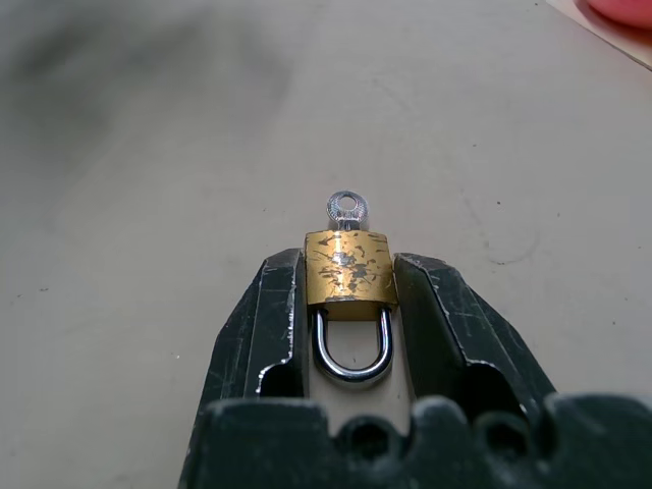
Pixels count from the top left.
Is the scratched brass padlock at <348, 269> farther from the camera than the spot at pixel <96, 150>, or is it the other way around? The spot at pixel <96, 150>
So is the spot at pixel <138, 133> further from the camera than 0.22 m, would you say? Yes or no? No
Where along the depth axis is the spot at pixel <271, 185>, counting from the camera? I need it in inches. About 5.2 in
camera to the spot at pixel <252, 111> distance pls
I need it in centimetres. About 15.5 cm
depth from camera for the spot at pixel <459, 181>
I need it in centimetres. About 14.7 cm
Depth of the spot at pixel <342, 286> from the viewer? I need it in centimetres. About 9.9 cm
